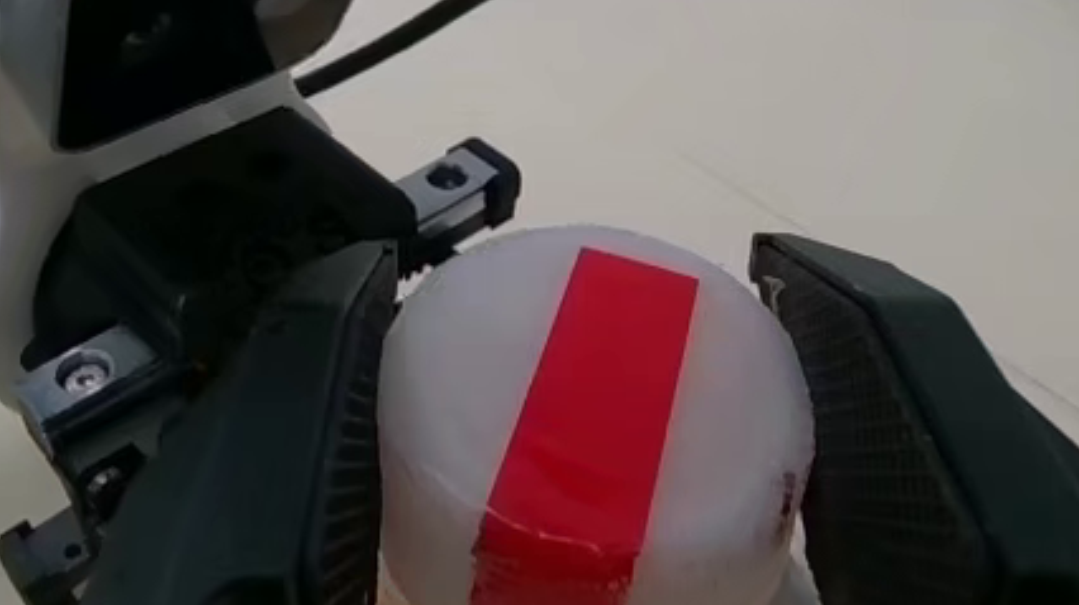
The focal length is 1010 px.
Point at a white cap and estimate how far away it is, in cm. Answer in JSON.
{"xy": [596, 416], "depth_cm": 7.9}
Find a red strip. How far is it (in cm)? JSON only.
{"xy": [573, 489], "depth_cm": 7.5}
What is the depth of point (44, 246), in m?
0.158
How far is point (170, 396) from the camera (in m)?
0.134
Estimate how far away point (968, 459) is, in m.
0.064
